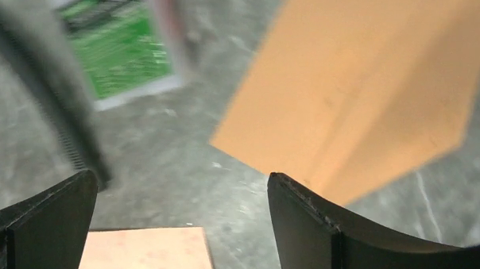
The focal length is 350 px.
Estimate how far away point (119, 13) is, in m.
0.263
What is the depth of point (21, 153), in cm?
40.3
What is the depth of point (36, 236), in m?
0.093
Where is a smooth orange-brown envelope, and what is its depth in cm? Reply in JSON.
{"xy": [351, 105], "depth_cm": 28.1}
